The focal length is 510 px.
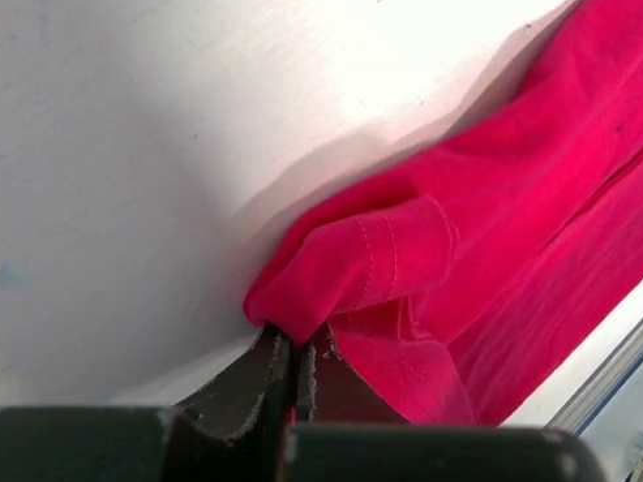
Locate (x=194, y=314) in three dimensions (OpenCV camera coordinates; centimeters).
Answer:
(-3.3, 1.9, 13.1)

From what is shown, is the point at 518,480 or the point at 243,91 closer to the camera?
the point at 518,480

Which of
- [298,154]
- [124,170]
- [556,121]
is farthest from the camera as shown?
[556,121]

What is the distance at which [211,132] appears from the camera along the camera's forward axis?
112 millimetres

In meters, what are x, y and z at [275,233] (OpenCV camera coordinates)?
(-0.012, -0.002, 0.136)

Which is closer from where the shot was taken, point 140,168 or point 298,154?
point 140,168

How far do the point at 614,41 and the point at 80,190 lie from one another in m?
0.179

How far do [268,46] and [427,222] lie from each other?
66mm

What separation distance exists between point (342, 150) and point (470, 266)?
0.079 metres

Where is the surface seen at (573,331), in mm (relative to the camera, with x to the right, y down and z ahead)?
(147, 53, 293)

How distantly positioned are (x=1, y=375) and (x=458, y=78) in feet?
0.461

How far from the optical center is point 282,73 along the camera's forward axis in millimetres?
116

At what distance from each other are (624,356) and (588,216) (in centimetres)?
25.4

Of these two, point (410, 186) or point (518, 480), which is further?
point (410, 186)

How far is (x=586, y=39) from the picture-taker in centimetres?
17.2

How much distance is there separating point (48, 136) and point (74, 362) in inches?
2.09

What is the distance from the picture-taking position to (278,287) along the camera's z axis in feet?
0.435

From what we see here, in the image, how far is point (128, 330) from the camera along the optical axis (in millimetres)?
121

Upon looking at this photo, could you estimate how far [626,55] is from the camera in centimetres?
18.2

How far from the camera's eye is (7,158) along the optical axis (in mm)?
90

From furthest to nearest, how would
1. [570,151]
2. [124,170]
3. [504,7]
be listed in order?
1. [570,151]
2. [504,7]
3. [124,170]

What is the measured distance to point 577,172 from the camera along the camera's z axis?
0.212 m

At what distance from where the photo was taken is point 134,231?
11.1cm
